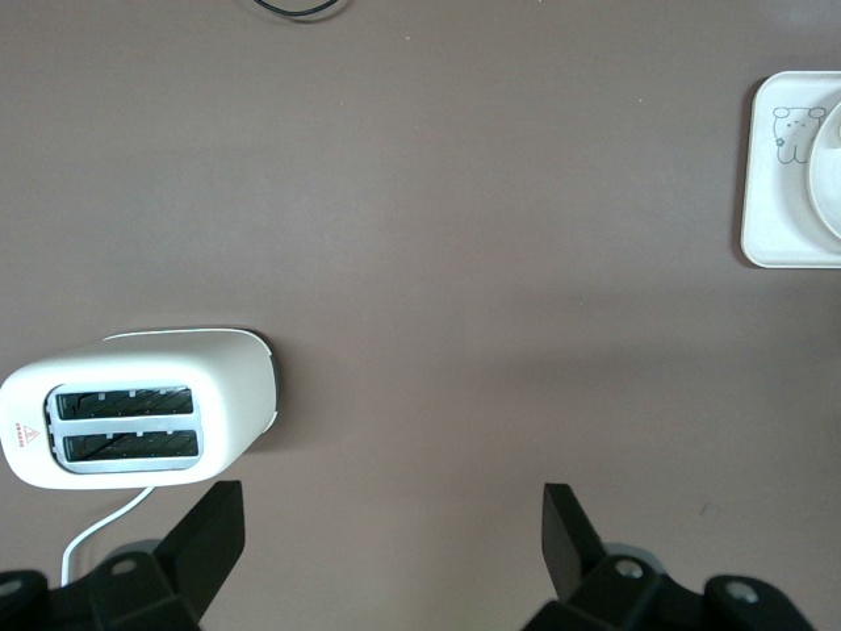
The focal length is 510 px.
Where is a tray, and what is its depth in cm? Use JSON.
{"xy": [783, 233], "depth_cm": 60.0}
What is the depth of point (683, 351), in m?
0.623
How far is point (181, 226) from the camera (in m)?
0.605
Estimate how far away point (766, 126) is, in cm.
58.4
